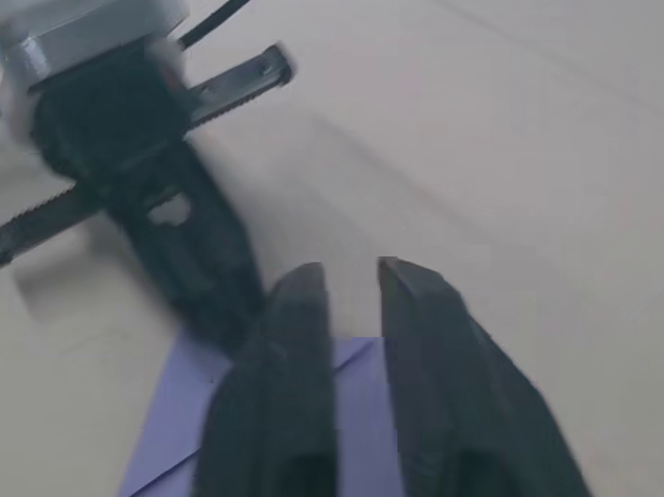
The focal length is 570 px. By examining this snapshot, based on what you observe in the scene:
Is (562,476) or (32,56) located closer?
(562,476)

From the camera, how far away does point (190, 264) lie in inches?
6.74

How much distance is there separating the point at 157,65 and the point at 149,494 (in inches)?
4.70

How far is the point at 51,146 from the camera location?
16.7 cm

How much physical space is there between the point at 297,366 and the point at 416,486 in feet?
0.06

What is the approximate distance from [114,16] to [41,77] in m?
0.03

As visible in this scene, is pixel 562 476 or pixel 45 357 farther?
pixel 45 357

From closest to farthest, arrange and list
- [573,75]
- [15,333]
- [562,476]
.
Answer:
[562,476]
[15,333]
[573,75]

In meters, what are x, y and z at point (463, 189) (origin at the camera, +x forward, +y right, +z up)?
(0.250, 0.057, 0.026)

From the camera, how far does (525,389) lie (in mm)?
69

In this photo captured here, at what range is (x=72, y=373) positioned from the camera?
18.0 cm

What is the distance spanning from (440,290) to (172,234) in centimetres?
11.3

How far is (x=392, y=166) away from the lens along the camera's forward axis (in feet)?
0.85

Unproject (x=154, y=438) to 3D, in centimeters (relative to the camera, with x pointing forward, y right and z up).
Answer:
(16.0, -5.0, -5.4)

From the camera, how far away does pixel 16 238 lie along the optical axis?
0.586ft

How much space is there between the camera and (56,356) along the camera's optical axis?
18.4cm

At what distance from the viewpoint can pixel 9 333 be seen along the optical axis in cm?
18.8

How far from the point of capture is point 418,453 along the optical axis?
0.07m

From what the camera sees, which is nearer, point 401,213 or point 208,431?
point 208,431

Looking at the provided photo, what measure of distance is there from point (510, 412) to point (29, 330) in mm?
175

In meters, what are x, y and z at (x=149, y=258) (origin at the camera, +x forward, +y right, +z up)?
(0.174, -0.057, -0.003)

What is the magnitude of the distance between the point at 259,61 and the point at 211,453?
15.3 cm

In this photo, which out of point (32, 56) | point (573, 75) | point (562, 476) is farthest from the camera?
point (573, 75)
